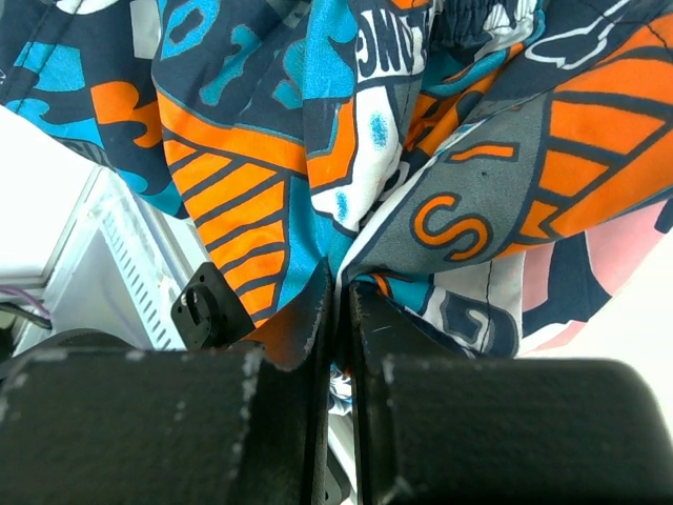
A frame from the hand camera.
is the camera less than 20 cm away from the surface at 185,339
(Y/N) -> N
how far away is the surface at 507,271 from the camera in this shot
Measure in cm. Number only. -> 16
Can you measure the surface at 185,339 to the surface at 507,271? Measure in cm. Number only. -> 27
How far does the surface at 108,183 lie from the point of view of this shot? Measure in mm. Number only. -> 447
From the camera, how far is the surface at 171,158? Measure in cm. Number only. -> 18
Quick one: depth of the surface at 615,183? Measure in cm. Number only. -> 13
